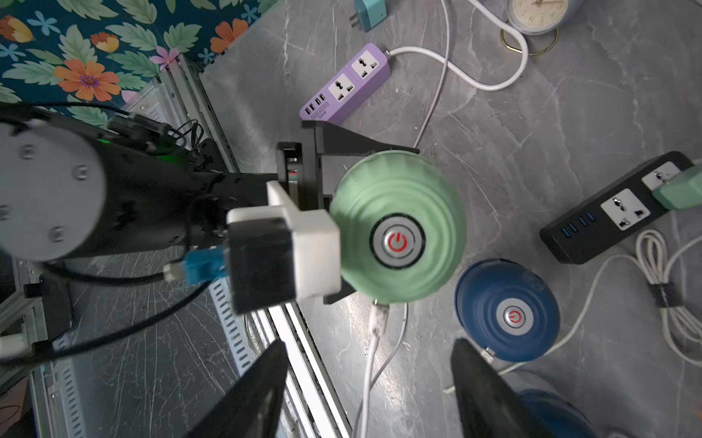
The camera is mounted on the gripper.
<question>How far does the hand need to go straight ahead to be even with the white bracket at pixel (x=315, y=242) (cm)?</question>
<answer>The white bracket at pixel (x=315, y=242) is 3 centimetres ahead.</answer>
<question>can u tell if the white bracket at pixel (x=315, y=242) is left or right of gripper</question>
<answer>Left, no doubt.</answer>
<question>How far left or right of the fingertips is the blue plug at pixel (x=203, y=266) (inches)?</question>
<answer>Roughly 3 inches to the left.</answer>
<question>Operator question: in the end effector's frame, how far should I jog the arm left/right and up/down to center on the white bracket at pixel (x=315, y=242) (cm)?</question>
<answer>To center the white bracket at pixel (x=315, y=242) on the tool axis, the gripper moves 2 centimetres to the left and 3 centimetres up.</answer>
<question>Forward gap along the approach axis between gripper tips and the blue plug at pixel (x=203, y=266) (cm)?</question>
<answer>2 centimetres.</answer>
